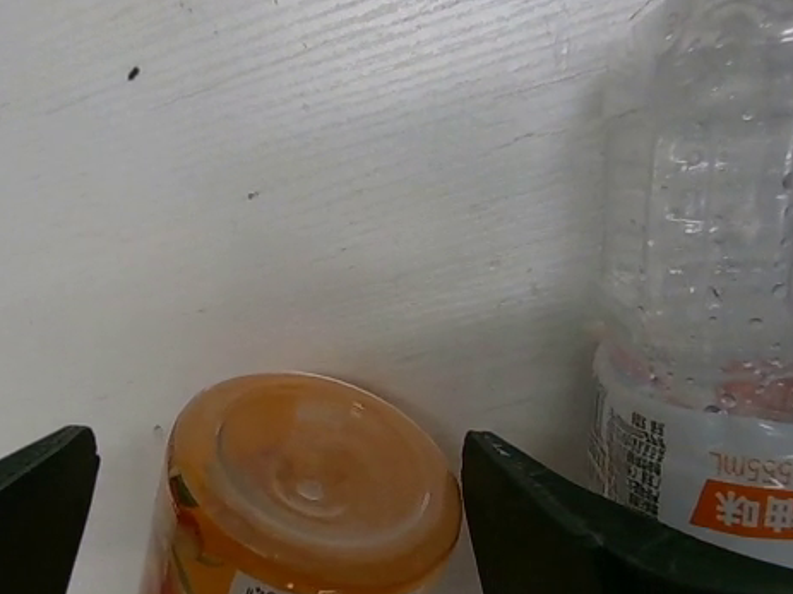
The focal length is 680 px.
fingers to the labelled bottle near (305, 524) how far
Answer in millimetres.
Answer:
25 millimetres
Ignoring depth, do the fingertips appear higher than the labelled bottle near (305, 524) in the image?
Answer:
yes
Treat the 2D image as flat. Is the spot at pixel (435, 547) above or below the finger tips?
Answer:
below
